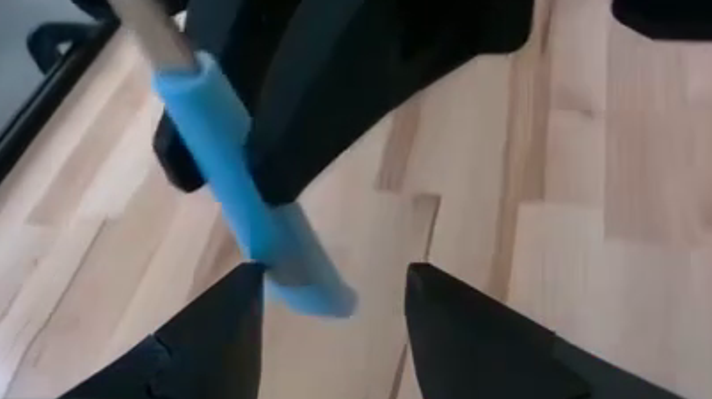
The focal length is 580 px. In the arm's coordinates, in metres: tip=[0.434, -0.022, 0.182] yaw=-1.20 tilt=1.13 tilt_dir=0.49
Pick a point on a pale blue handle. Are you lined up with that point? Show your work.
Pale blue handle: pixel (242, 190)
Spot straight below the gripper: (337, 286)
Error right in the image ≈ -0.009 m
Error up in the image ≈ 0.000 m
Image right, in the arm's axes = (cos(yaw), sin(yaw)) = (cos(-1.20), sin(-1.20)) = (0.362, -0.932)
Image up, in the arm's axes = (-sin(yaw), cos(yaw)) = (0.932, 0.362)
Move = error right × image right + error up × image up = -0.009 × (0.362, -0.932) + 0.000 × (0.932, 0.362) = (-0.003, 0.008) m
Goal = tip + move = (0.434, -0.022) + (-0.003, 0.008) = (0.431, -0.014) m
Distance to move = √((-0.003)² + 0.008²) = 0.009 m
Lined up (within 0.02 m)? 0.009 < 0.02, so yes
